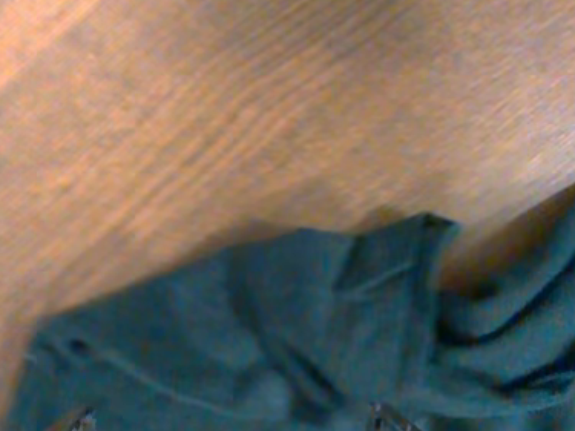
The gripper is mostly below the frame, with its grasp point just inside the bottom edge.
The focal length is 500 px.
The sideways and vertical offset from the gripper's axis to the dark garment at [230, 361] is 1 mm to the left and 60 mm down.
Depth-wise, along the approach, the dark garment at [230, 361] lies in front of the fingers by 97 mm.
